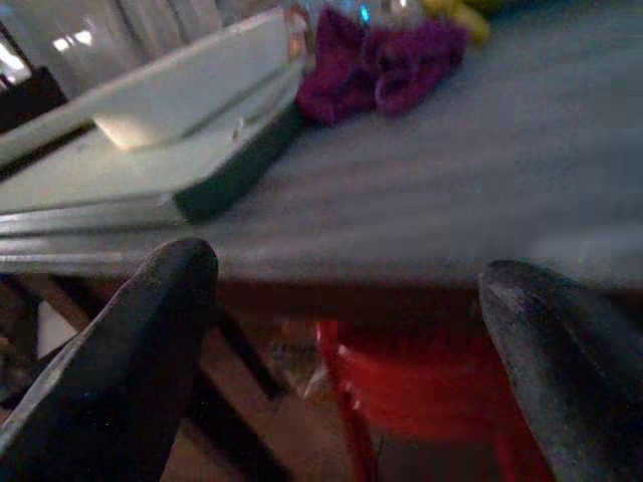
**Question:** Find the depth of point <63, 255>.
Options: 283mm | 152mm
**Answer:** 283mm

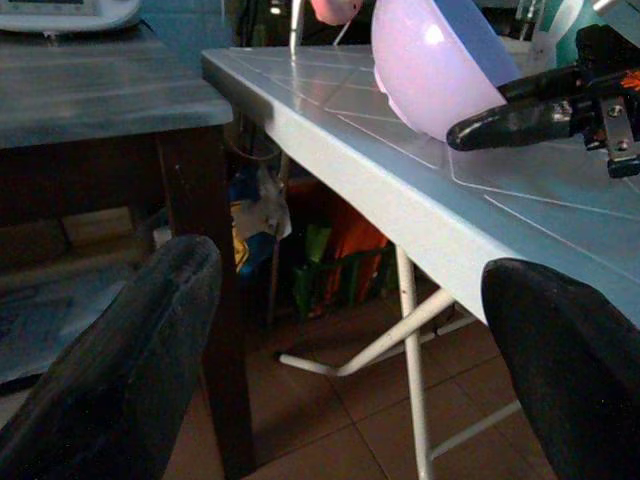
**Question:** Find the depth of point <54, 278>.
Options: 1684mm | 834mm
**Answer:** 834mm

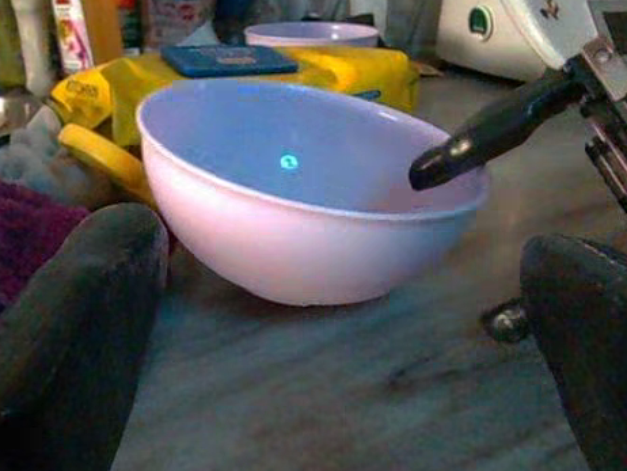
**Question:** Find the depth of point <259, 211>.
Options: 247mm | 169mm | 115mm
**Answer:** 169mm

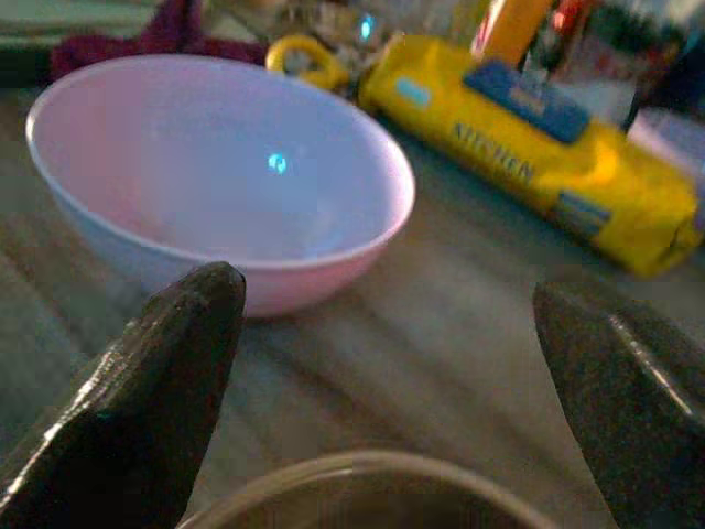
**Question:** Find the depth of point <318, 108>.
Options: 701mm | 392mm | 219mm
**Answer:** 219mm

